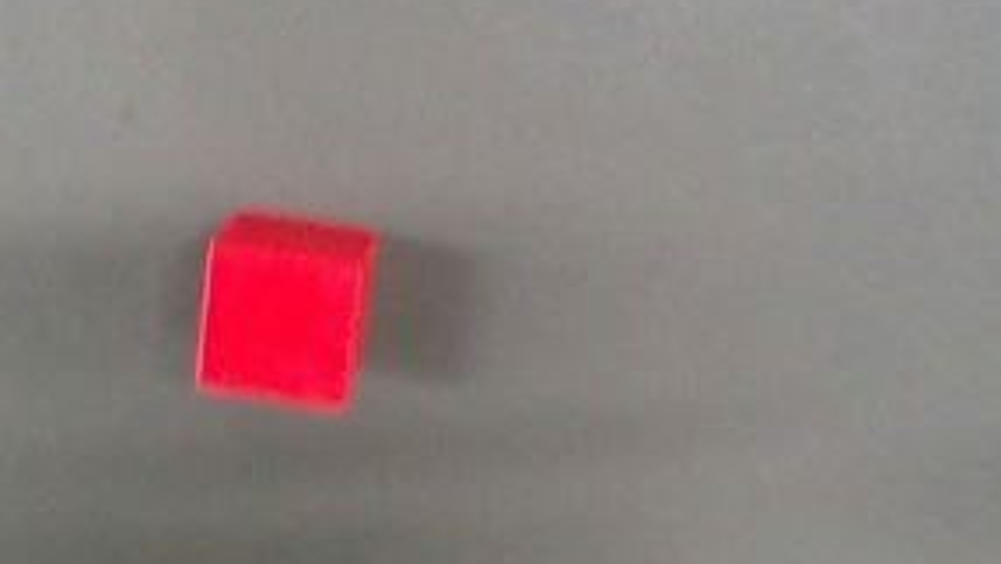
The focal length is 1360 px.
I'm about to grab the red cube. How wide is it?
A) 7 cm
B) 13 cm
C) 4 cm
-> C
